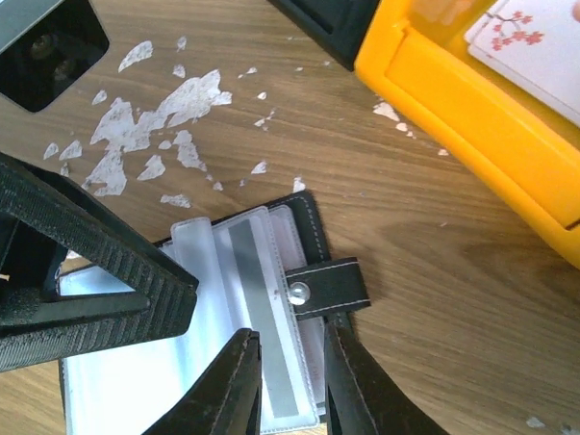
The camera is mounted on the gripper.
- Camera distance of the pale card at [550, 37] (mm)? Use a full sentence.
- In camera coordinates, the pale card at [550, 37] has a depth of 162 mm.
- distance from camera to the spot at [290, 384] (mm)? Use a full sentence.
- The spot at [290, 384] appears at a camera distance of 160 mm.
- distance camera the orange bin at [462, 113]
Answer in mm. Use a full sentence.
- From where the picture was taken, the orange bin at [462, 113] is about 139 mm away.
